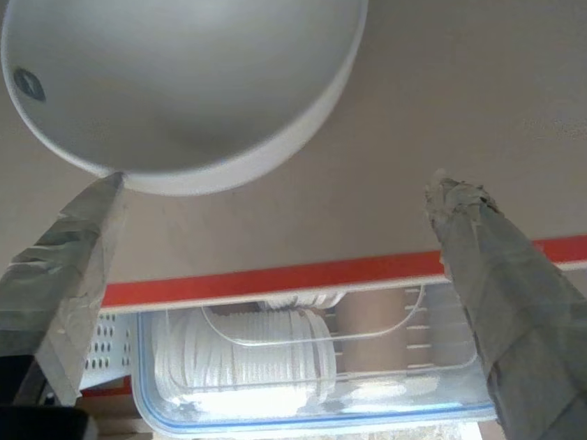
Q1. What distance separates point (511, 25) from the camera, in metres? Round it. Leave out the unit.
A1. 0.20

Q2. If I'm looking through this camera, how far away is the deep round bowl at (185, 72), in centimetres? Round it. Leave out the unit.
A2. 18

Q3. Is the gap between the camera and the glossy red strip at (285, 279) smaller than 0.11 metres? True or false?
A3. False

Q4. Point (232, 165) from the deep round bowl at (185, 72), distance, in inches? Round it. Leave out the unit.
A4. 3

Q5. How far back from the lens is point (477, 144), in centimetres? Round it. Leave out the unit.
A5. 18

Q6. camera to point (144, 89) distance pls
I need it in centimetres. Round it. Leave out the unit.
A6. 18

